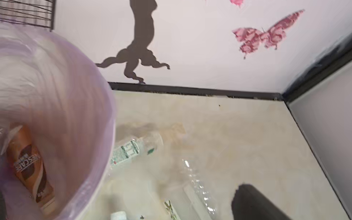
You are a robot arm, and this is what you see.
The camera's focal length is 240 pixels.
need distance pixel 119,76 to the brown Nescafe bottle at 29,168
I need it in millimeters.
The distance separating pixel 119,76 and the brown Nescafe bottle at 29,168 is roughly 344mm.
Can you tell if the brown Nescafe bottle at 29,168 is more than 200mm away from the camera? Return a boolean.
True
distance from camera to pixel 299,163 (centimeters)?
The range from the camera to pixel 299,163 is 83.6cm.
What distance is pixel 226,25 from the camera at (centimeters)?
The depth of pixel 226,25 is 65.1cm.
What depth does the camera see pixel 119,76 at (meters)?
The distance between the lens and pixel 119,76 is 0.682m.
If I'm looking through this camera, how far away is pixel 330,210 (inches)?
The range from the camera to pixel 330,210 is 31.4in.
